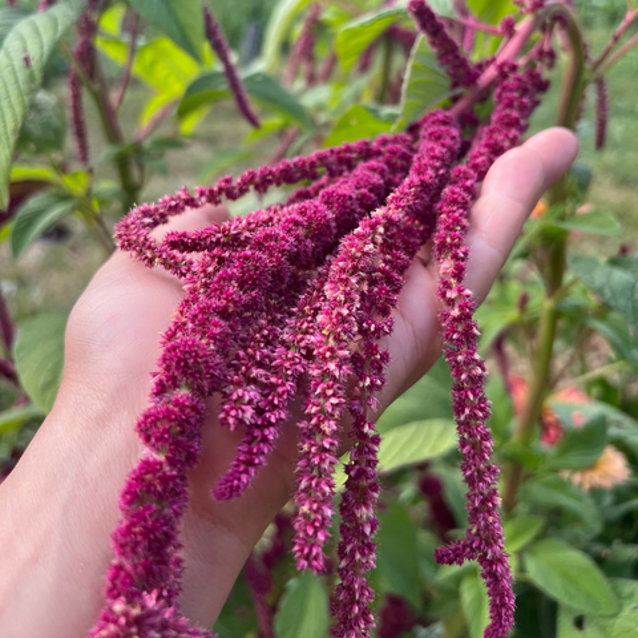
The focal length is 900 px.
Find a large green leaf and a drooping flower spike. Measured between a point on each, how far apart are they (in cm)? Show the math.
Large green leaf: at (255, 92), depth ≈ 56.5 cm
Drooping flower spike: at (229, 67), depth ≈ 50.6 cm
Difference across the image ≈ 1.1 cm
Depth difference = 56.5 - 50.6 = 5.9 cm
Total distance = sqrt(difference across the image^2 + depth difference^2) = sqrt(1.1^2 + 5.9^2) = 6.0 cm
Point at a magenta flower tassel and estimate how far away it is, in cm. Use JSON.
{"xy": [77, 85], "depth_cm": 54.1}
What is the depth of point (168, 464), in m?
0.357
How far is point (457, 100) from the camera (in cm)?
49.1
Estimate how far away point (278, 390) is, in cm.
37.1
